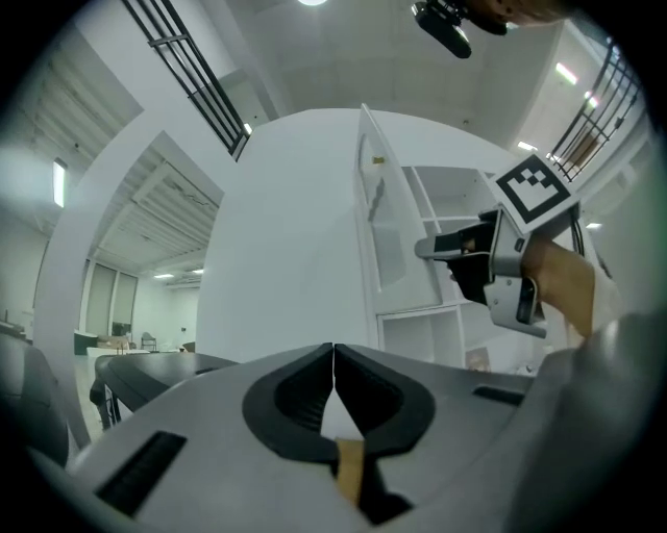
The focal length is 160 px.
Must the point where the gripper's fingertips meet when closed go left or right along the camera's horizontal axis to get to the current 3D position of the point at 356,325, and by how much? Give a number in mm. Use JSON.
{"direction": "right", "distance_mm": 103}

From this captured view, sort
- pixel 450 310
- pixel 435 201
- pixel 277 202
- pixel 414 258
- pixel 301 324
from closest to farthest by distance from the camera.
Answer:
pixel 414 258 → pixel 450 310 → pixel 301 324 → pixel 435 201 → pixel 277 202

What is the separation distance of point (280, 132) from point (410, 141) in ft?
4.651

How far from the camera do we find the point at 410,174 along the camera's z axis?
2.222 ft

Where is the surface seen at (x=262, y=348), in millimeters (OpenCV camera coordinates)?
(-374, 438, 735)

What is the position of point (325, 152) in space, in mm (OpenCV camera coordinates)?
(-61, -953, 1155)

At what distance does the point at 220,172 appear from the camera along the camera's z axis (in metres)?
1.165

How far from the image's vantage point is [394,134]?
1.146 metres

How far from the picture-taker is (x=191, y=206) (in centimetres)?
155.0

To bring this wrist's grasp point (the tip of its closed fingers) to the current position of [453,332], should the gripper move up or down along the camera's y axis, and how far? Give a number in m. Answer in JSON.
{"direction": "down", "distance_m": 0.183}

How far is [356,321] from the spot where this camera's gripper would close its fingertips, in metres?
0.633

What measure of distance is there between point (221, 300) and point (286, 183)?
3.109 ft

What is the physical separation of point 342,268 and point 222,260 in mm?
845

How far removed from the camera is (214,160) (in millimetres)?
1073

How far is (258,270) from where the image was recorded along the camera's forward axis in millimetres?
886

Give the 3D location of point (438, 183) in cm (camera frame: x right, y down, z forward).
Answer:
(59.0, -46.1, 72.7)

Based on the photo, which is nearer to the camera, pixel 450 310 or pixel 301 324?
pixel 450 310

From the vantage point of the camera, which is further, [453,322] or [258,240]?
[258,240]

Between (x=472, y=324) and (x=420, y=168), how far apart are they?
821 mm

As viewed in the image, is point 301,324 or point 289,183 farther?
point 289,183

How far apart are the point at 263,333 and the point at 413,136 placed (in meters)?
1.932

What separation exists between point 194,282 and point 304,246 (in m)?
4.433

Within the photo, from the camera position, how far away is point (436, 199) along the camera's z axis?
2.755 feet

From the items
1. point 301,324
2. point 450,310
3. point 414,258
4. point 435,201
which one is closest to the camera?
point 414,258

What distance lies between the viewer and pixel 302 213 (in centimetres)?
95.8

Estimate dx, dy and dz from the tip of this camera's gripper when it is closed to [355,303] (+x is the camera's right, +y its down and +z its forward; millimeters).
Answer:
(101, 126, 617)

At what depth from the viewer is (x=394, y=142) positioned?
1105 mm
